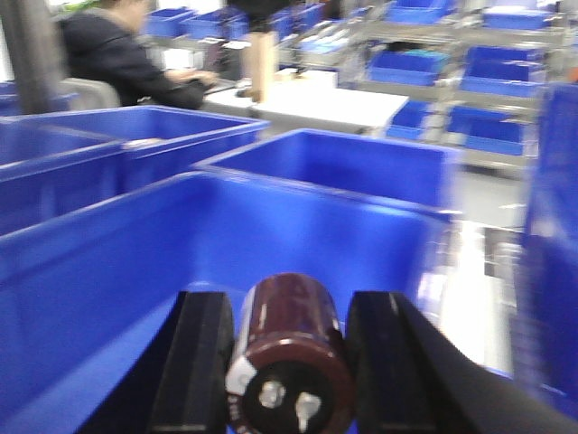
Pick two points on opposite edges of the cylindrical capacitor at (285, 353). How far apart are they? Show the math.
True size ≈ 2.6 cm
Endpoints: (235, 353), (345, 353)
Size in the image = 345 - 235 = 110 px
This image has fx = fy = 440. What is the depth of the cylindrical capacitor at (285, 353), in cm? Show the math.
Depth = focal length * true size / size in the image = 440 * 2.6 / 110 = 10.4 cm
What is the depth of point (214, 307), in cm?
10.7
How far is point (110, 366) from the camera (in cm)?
44.6
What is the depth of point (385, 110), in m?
1.692
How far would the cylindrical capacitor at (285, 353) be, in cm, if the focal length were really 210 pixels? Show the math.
Depth = focal length * true size / size in the image = 210 * 2.6 / 110 = 5.0 cm
